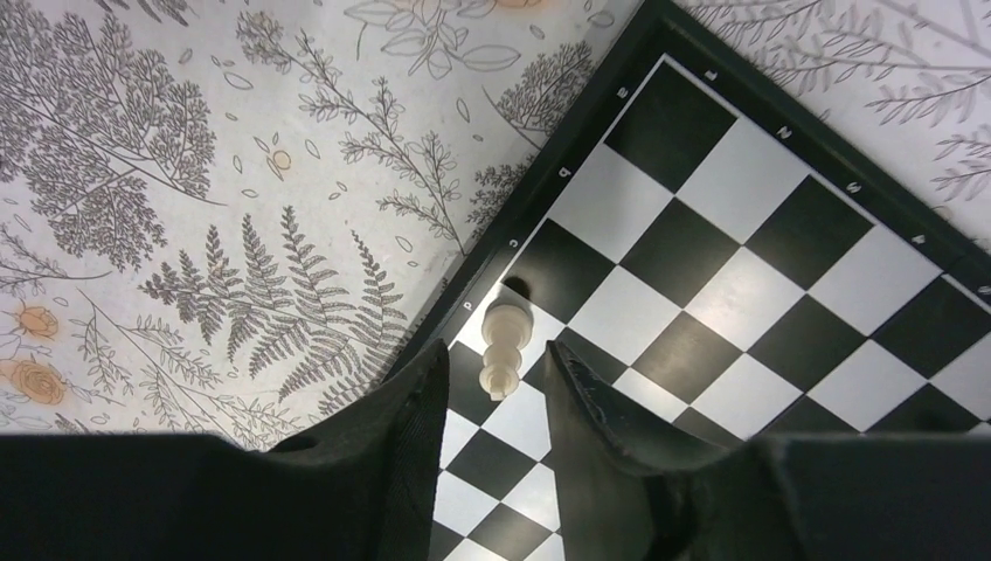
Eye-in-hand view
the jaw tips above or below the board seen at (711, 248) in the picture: Below.
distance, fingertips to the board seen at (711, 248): 0.089 m.
